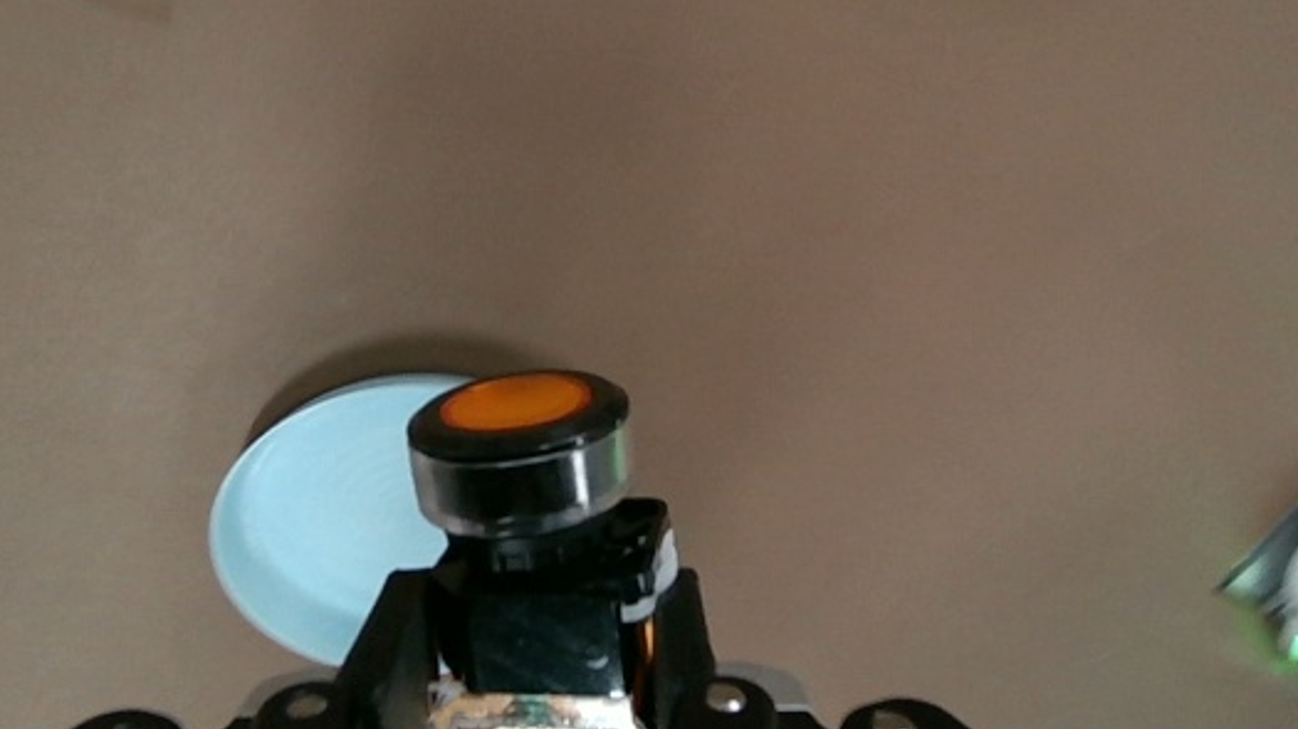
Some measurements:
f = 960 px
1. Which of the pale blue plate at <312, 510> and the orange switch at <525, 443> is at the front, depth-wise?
The orange switch
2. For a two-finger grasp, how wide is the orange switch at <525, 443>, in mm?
34 mm
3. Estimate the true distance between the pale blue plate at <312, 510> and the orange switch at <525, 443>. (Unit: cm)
34 cm
